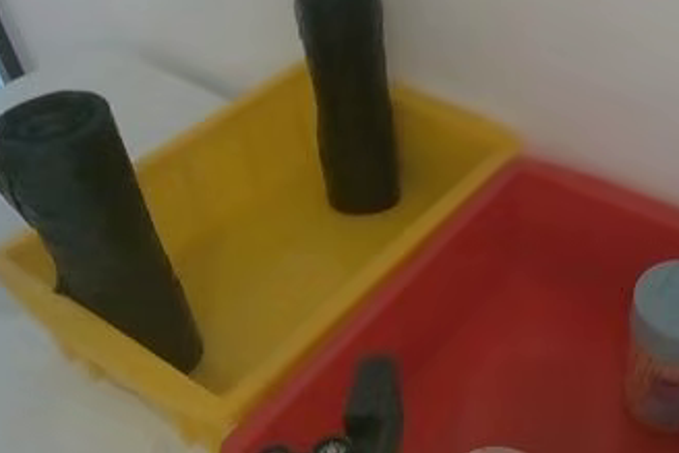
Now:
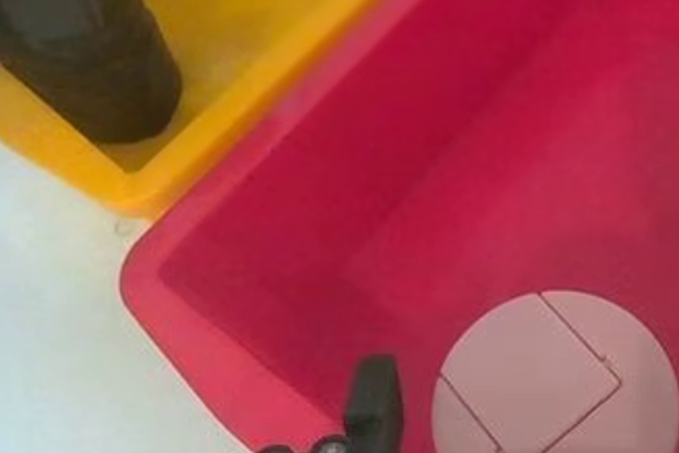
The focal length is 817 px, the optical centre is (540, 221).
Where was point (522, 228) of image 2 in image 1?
[449, 440]
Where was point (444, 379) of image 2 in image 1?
out of view
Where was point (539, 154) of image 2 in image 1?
[458, 393]
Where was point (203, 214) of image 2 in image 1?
[271, 417]
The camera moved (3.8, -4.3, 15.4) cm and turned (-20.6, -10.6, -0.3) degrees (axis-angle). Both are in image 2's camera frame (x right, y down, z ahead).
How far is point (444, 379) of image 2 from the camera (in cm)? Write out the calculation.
In image 1: out of view, so can't triangulate
Depth by eye ≈ 16.6 cm
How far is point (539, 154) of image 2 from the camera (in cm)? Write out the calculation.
In image 1: (458, 393)
Lens distortion: small
Corrected for the turn = (458, 393) rotated by (20.6, 10.6, 0.3) degrees = (611, 95)
Parallax in x = 611 - 539 = 72 px
Pixels from centre = 611 - 540 = 71 px
Depth = (focal length · move right - pixels from centre · move ahead) / parallax = (817 · 3.8 - 71 · 15.4) / 72 = (3104.6 - 1093.4) / 72 = 2011.2 / 72 = 27.9 cm
